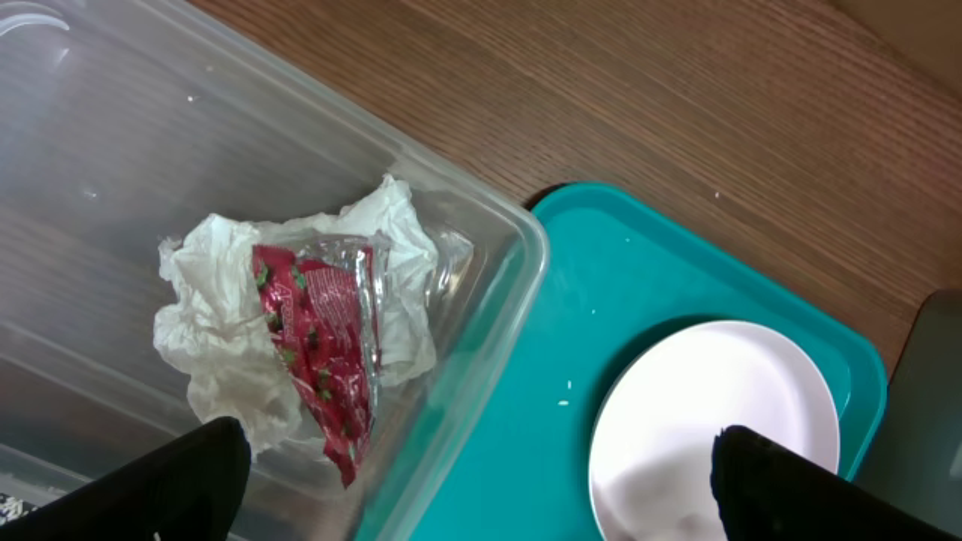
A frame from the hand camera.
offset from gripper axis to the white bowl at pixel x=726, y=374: Right: 0.170 meters, down: 0.141 meters
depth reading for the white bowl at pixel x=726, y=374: 0.338 meters
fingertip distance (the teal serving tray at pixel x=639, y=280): 0.258 meters
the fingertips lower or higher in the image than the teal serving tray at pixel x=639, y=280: Lower
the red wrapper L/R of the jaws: Left
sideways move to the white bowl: Right: 0.170 meters
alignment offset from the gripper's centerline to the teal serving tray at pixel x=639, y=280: Right: 0.106 meters, down: 0.077 meters
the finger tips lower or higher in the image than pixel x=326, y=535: Higher
